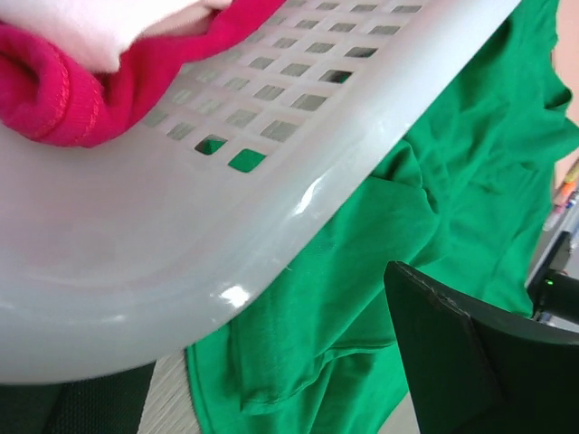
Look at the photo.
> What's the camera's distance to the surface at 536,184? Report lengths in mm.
427 mm
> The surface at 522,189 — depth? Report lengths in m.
0.402 m
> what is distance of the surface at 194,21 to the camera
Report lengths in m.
0.139 m
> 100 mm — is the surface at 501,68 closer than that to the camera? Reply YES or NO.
NO
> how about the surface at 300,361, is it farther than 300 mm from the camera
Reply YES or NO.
NO
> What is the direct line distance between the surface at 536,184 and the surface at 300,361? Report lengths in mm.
387 mm
